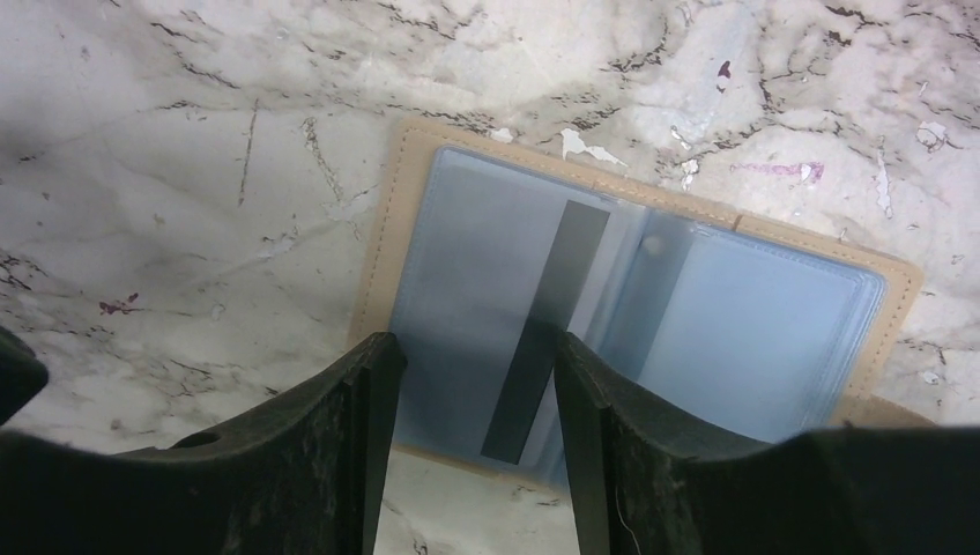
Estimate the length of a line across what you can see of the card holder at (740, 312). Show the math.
Physical span ≈ 17.7 cm
Opposite edges: (365, 268), (904, 423)
Span in pixels = √((904 − 365)² + (423 − 268)²) = 561 px
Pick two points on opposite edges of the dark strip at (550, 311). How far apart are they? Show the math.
Physical span ≈ 8.7 cm
Opposite edges: (498, 459), (588, 208)
Span in pixels = √((588 − 498)² + (459 − 208)²) = 267 px
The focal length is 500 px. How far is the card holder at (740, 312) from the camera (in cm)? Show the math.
Distance = focal length × physical span / span in pixels = 500 × 17.7 / 561 = 15.8 cm
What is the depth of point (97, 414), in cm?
17.1
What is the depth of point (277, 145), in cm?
14.8
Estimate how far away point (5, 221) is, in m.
0.157
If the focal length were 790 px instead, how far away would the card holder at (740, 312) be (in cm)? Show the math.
Distance = focal length × physical span / span in pixels = 790 × 17.7 / 561 = 24.9 cm
